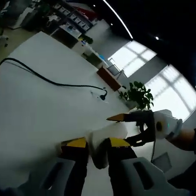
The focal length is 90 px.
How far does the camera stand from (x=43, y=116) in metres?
0.17

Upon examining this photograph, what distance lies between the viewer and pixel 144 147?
1.831ft

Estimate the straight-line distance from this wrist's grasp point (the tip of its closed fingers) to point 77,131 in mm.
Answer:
130

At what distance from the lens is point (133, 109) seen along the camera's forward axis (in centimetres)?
100.5

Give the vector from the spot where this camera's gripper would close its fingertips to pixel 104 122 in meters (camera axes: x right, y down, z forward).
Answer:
(0.027, 0.057, 0.252)

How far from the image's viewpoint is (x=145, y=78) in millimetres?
2466

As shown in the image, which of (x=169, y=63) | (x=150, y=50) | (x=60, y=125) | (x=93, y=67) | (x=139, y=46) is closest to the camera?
(x=60, y=125)

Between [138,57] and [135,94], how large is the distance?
9.095ft

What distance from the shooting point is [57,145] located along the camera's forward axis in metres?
0.15

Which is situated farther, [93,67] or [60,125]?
[93,67]

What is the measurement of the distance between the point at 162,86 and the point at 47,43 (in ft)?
9.10

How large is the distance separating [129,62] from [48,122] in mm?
3589

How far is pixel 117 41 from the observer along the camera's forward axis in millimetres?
4038

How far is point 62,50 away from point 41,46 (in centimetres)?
22.7

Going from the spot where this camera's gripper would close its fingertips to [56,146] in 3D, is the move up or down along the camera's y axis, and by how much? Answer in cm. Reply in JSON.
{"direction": "down", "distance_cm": 5.4}

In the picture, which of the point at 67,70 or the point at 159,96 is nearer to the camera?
the point at 67,70

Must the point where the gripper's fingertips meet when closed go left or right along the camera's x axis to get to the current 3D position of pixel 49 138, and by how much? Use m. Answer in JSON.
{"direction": "left", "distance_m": 0.110}

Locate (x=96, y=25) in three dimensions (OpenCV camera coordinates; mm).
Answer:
(-148, -4430, 3897)

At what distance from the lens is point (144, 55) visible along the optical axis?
8.827 feet

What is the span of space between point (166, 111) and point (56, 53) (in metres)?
0.60

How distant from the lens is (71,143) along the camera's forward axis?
0.277ft

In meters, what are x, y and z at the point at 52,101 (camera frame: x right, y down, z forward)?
(-0.134, 0.010, 0.226)

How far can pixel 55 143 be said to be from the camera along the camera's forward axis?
15.5 cm

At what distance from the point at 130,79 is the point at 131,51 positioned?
1450mm

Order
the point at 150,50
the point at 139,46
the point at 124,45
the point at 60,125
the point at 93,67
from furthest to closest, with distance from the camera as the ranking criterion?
1. the point at 124,45
2. the point at 139,46
3. the point at 150,50
4. the point at 93,67
5. the point at 60,125

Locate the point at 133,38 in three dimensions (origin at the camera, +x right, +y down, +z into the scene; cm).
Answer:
(172.9, -293.5, 326.7)

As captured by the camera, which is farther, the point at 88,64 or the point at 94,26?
the point at 94,26
